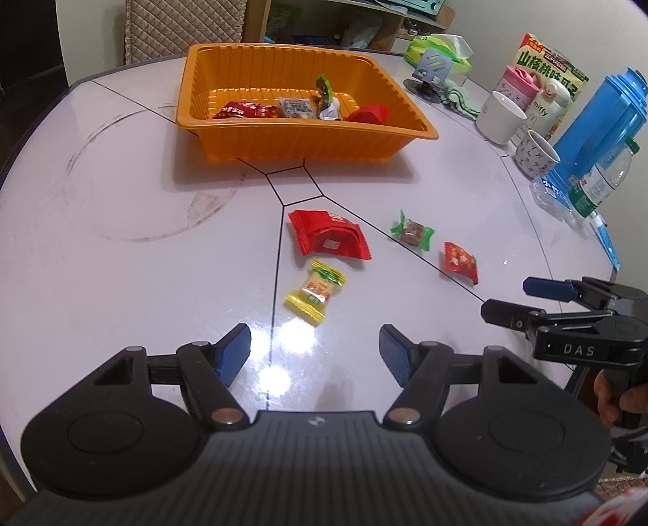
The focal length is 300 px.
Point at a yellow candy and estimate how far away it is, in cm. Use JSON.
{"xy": [318, 291], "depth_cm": 23.1}
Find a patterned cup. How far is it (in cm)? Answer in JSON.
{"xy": [537, 156], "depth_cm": 42.4}
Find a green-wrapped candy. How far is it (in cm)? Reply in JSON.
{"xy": [413, 233], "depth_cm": 28.5}
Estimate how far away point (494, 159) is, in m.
0.460
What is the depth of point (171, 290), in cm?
21.6
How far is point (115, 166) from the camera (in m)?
0.262
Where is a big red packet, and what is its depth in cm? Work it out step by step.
Location: (328, 239)
Edges: (293, 231), (364, 237)
Size in the image = √((364 - 293)² + (237 - 231)²) = 71 px
Real size ≈ 6.3 cm
Distance from the camera = focal length · real size / size in the image = 300 · 6.3 / 71 = 26.6 cm
